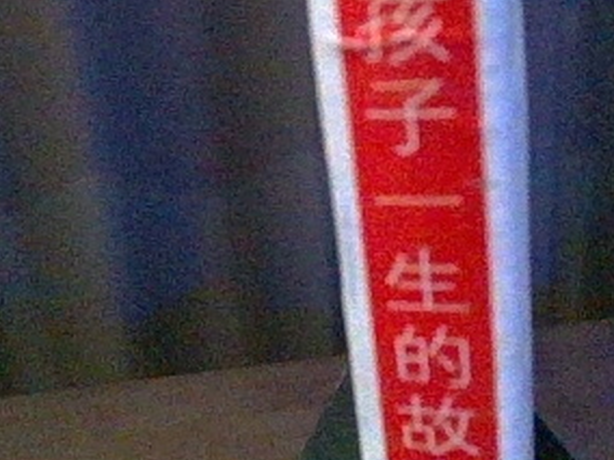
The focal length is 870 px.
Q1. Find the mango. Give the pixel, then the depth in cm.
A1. I can't answer that: there isn't a mango in the photo.

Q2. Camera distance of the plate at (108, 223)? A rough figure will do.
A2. I don't see the plate anywhere in the frame.

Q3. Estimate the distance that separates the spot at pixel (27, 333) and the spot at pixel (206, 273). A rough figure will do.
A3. Approximately 13 cm

